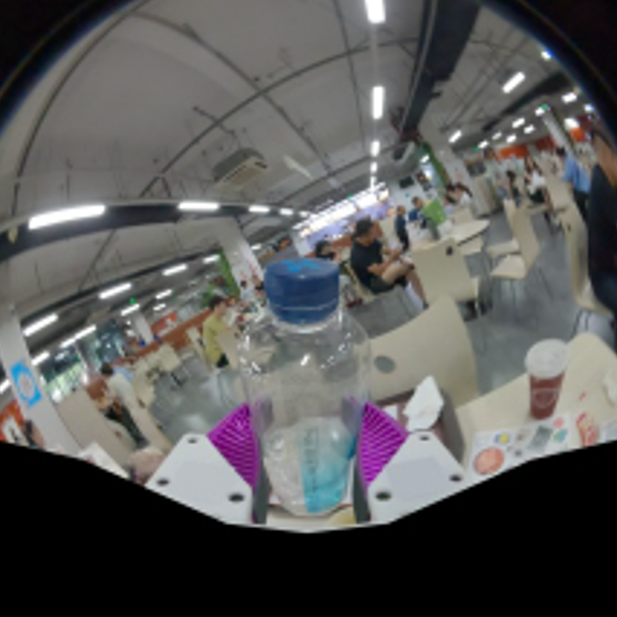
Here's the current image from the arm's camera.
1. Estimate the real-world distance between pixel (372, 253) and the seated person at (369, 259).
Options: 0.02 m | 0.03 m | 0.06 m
0.06 m
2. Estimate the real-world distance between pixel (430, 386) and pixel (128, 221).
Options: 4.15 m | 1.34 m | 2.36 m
4.15 m
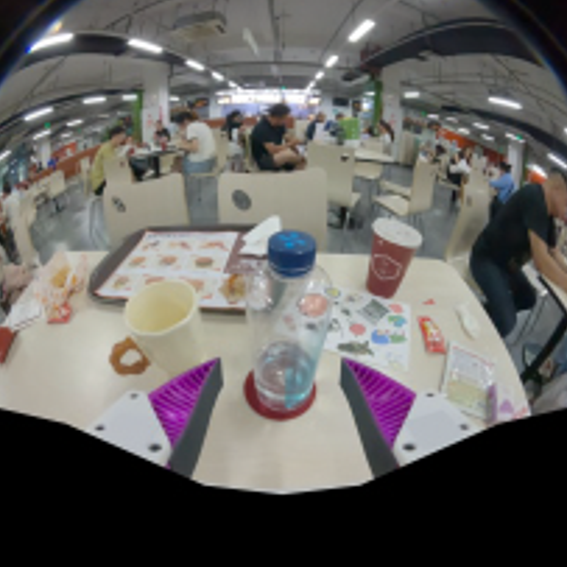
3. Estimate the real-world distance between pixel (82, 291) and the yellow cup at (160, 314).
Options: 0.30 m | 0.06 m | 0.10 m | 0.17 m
0.30 m
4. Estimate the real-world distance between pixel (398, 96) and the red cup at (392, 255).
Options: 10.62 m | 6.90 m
6.90 m
